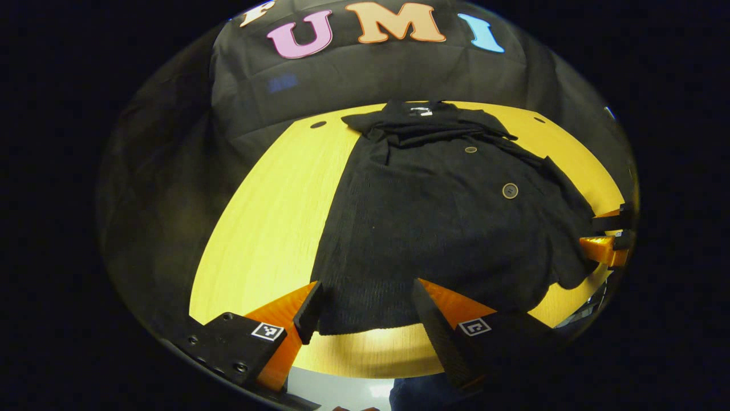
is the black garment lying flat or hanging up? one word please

flat

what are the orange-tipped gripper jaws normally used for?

they're used to grab and hold things.

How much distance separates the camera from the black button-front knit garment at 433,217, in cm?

Around 16.6 centimetres.

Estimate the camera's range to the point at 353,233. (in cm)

Around 17.6 centimetres.

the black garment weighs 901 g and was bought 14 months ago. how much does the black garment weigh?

901 g

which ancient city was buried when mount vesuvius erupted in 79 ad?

pompeii was buried by the eruption.

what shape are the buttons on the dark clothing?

they're round.

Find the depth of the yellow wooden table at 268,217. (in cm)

Around 23.0 centimetres.

